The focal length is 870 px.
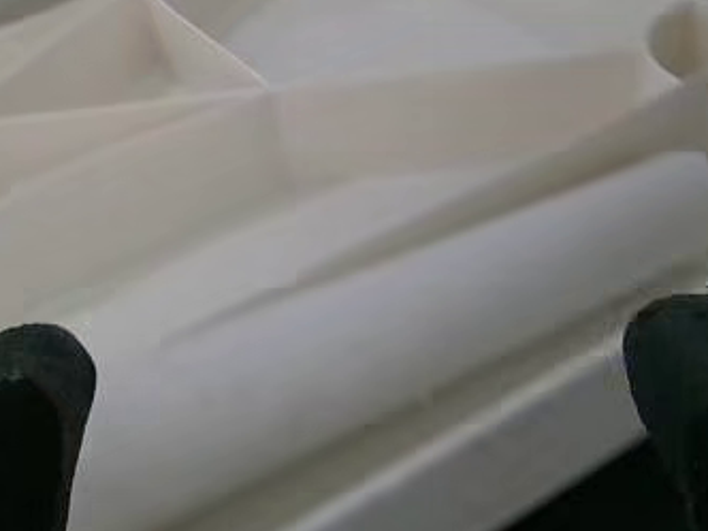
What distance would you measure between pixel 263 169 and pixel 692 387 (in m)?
0.159

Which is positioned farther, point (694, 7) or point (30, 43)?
point (30, 43)

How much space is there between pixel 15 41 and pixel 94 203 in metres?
0.112

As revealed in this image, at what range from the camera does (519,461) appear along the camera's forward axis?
0.161m

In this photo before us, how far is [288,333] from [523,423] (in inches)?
1.74

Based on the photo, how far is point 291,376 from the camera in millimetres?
152

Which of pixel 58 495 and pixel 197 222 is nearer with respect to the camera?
pixel 58 495

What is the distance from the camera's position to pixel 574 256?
7.09 inches

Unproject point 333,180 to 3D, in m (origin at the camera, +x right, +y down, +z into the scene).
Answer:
(-0.005, -0.023, 0.234)

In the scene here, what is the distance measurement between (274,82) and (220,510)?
0.179m

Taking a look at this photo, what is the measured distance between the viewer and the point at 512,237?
17.8 centimetres

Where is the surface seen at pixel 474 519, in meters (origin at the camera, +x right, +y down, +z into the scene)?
(0.022, 0.047, 0.163)

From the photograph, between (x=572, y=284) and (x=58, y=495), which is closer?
(x=58, y=495)

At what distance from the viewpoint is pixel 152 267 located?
0.219 metres

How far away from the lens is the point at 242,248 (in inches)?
8.60

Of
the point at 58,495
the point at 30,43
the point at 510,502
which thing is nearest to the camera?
the point at 58,495

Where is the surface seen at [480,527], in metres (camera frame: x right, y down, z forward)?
(0.024, 0.049, 0.166)

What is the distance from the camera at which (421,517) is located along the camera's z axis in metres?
0.155

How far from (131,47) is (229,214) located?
0.345ft

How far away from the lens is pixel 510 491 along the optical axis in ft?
0.539

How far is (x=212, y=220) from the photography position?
227 millimetres

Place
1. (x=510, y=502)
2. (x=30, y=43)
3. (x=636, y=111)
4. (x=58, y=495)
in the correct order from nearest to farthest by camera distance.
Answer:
(x=58, y=495) < (x=510, y=502) < (x=636, y=111) < (x=30, y=43)

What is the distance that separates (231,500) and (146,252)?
88mm
